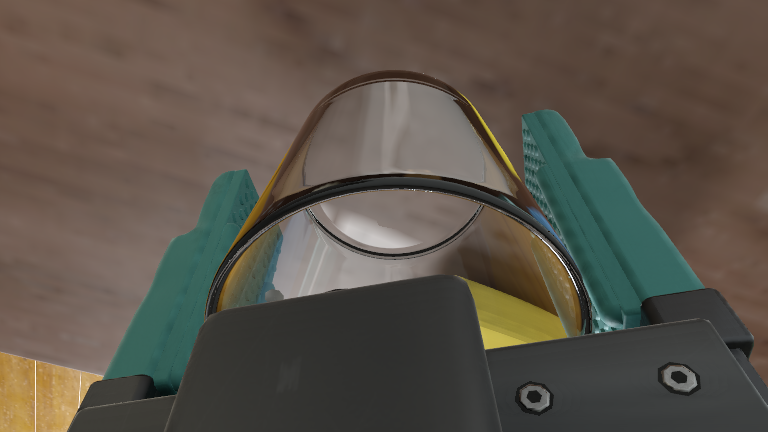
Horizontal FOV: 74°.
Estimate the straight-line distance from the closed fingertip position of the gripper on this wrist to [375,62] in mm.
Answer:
56

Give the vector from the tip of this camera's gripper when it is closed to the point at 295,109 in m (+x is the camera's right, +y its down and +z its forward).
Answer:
(-0.036, -0.030, 0.041)

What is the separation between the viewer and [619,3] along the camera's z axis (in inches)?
7.02

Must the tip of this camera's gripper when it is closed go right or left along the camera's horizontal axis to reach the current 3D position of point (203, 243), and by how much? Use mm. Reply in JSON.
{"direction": "left", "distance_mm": 46}

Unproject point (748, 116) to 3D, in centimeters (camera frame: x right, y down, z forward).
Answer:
(14.1, -3.8, 19.8)

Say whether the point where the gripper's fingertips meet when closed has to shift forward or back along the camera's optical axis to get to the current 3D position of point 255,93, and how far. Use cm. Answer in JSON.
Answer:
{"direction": "forward", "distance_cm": 3.8}

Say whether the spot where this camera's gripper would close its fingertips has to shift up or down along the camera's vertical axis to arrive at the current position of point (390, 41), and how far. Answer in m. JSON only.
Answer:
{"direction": "up", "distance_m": 0.052}

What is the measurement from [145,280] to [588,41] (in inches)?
8.52

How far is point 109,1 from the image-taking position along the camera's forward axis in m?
0.180

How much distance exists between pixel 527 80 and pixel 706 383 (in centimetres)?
14.9

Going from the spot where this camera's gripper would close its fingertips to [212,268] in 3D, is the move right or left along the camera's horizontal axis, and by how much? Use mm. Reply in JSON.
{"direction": "left", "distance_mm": 41}

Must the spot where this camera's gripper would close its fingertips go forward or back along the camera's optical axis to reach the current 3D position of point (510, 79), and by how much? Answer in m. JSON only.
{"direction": "forward", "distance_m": 0.034}

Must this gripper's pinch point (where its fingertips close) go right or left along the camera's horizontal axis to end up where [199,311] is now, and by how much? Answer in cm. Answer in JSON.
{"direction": "left", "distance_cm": 4.1}

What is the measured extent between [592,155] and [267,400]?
0.190 meters

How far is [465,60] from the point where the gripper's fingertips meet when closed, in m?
0.063

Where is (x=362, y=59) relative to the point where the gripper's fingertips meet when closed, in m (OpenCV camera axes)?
(-0.010, -0.047, 0.031)

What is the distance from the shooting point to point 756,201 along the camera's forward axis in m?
0.217

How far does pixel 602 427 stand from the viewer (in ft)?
0.200

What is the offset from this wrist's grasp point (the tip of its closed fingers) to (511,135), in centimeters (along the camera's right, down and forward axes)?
(4.9, -2.1, 4.5)

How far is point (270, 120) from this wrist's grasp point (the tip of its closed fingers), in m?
0.069
